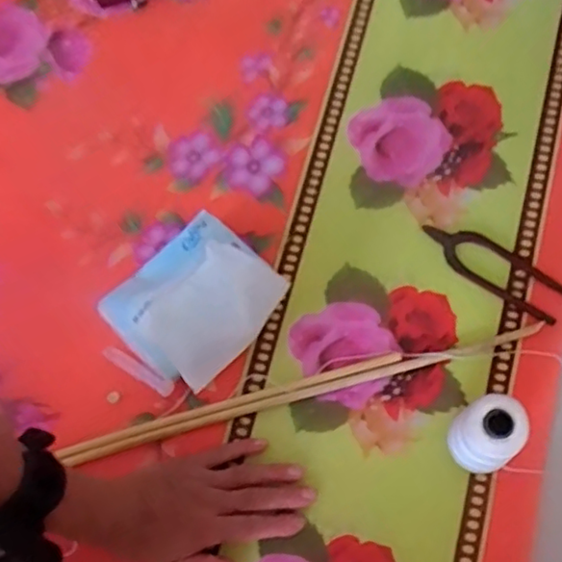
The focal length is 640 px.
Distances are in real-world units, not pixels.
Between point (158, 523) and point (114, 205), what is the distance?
320 mm

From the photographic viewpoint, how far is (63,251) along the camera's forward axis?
2.190 feet

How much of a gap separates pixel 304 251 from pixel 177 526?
10.90 inches

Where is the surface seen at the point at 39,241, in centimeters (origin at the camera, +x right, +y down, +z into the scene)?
(-23.1, -3.5, 67.1)

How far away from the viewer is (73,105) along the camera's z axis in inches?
28.30

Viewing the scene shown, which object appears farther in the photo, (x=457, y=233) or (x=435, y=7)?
(x=435, y=7)

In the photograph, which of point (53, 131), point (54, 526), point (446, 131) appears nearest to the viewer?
point (54, 526)

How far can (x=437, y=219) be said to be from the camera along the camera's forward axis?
0.617 metres

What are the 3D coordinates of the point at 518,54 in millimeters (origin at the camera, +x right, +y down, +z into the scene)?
(245, -231, 652)

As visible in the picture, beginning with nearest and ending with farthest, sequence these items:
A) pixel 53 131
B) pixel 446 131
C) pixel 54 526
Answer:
pixel 54 526
pixel 446 131
pixel 53 131

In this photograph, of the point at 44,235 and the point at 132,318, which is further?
the point at 44,235

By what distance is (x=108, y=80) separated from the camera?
2.371ft

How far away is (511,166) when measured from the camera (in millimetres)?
618

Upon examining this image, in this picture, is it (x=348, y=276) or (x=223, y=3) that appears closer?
(x=348, y=276)

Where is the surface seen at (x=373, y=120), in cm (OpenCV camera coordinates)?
(9.8, -16.2, 66.5)

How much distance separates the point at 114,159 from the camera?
0.697m

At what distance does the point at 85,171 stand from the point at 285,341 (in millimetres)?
276

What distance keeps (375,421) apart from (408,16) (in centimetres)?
43.3

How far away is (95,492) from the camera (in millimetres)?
517

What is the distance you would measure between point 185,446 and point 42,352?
0.170m

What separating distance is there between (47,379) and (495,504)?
16.78 inches

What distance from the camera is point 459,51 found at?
2.194ft

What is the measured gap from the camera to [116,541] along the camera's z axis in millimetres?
515
